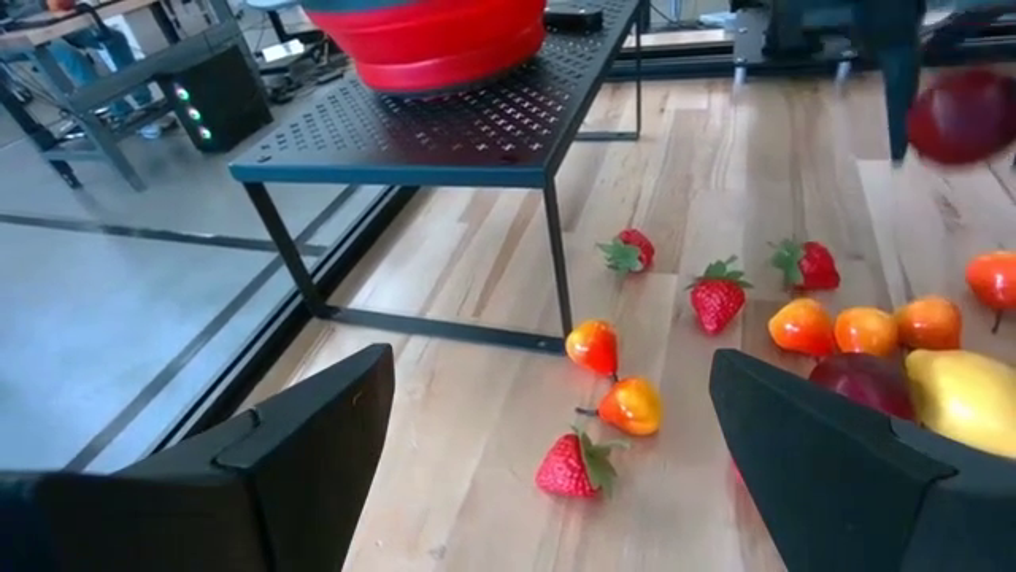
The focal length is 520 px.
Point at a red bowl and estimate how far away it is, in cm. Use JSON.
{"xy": [424, 46], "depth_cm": 31.5}
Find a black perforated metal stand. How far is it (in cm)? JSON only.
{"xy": [484, 137], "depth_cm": 29.5}
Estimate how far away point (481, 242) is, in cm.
45.4
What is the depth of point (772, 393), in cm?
8.6
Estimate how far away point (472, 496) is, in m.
0.278
